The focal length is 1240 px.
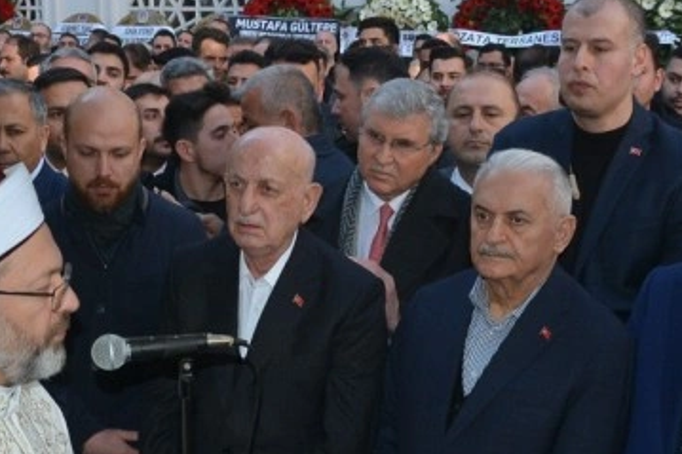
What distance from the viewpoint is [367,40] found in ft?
36.9

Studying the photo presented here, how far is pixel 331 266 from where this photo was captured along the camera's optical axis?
388 cm

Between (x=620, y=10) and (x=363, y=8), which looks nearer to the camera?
(x=620, y=10)

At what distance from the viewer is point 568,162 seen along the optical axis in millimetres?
4719

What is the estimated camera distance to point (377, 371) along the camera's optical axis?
3.84m

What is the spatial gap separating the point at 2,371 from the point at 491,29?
409 inches

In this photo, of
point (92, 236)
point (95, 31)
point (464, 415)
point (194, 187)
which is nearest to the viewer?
point (464, 415)

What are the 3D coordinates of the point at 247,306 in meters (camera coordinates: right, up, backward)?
(-0.29, -0.25, -3.91)

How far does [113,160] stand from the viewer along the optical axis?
14.7 ft

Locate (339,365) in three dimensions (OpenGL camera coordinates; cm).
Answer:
(-1, -43, -380)

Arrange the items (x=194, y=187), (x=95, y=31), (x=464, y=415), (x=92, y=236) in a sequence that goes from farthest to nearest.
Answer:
1. (x=95, y=31)
2. (x=194, y=187)
3. (x=92, y=236)
4. (x=464, y=415)

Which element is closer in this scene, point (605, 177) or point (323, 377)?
point (323, 377)

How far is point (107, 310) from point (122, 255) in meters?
0.22

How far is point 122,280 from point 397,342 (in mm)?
1140

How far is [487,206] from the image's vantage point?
3.57 metres

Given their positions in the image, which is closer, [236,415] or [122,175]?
[236,415]

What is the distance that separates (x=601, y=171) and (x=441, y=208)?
0.60 meters

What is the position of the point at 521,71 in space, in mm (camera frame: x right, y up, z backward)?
(1432, 1233, -10050)

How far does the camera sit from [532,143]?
483cm

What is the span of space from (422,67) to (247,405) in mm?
7099

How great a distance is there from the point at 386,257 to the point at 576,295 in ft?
3.45

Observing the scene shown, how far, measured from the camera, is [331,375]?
3.80 m

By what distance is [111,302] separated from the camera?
4.39 metres
